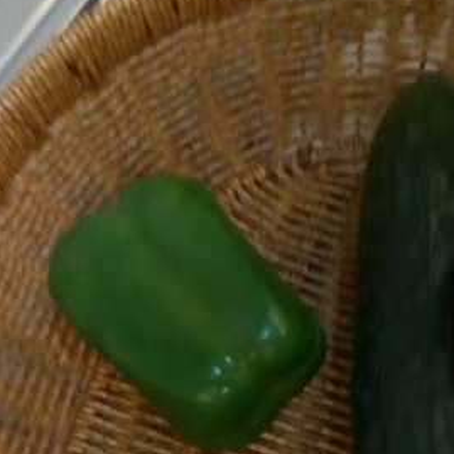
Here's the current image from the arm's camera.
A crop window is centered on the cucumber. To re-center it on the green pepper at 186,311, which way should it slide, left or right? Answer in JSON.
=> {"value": "left"}
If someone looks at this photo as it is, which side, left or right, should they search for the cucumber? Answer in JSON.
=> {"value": "right"}
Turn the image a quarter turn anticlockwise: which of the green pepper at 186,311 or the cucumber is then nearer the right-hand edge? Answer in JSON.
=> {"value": "the cucumber"}
